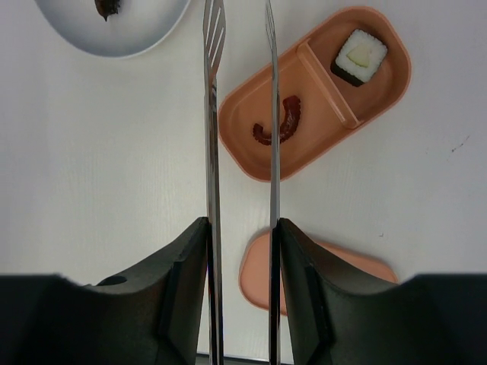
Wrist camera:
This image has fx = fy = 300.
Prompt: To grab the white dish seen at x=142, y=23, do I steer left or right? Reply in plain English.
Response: Relative to the gripper, the white dish seen at x=142, y=23 is on the left.

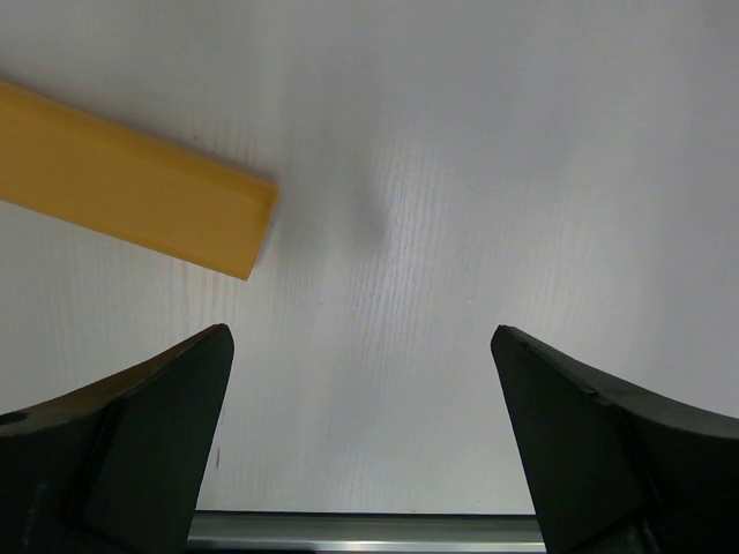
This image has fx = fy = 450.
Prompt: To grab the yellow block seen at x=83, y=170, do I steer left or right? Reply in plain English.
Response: Relative to the gripper, the yellow block seen at x=83, y=170 is on the left.

